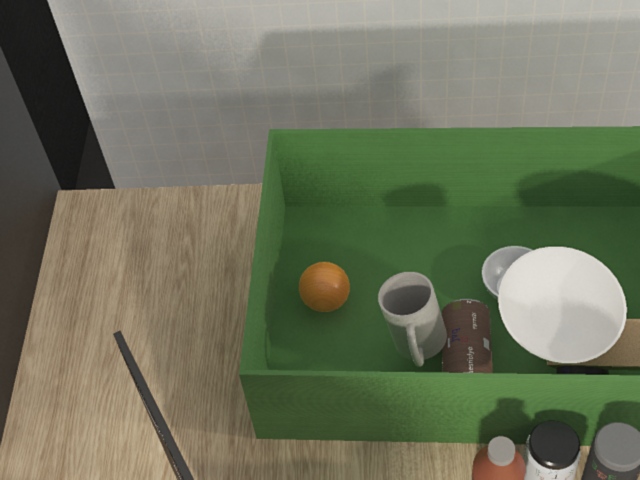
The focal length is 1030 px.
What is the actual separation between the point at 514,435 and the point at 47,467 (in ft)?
2.01

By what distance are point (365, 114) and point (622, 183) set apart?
548 millimetres

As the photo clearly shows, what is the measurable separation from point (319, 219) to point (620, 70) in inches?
24.61

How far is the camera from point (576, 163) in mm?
1485

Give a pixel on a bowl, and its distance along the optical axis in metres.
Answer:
(562, 305), 1.338 metres

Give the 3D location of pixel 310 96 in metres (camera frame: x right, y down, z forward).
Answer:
(-0.017, -0.259, 1.866)

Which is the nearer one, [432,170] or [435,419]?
[435,419]

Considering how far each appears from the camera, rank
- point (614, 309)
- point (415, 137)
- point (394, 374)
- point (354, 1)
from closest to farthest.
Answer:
point (394, 374) → point (614, 309) → point (415, 137) → point (354, 1)

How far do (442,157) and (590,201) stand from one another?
0.24m

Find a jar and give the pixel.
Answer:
[552, 452]

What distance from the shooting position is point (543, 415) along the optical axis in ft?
4.17

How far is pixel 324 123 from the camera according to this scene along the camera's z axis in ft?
6.30

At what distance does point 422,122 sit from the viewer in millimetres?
1913

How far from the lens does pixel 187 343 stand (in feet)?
4.82

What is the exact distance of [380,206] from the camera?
5.215ft

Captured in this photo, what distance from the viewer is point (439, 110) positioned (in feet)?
6.19

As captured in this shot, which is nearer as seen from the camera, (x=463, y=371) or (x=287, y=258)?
(x=463, y=371)

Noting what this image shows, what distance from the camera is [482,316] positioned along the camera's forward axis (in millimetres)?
1386

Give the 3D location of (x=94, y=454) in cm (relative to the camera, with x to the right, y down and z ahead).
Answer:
(-30.0, 28.5, 137.4)
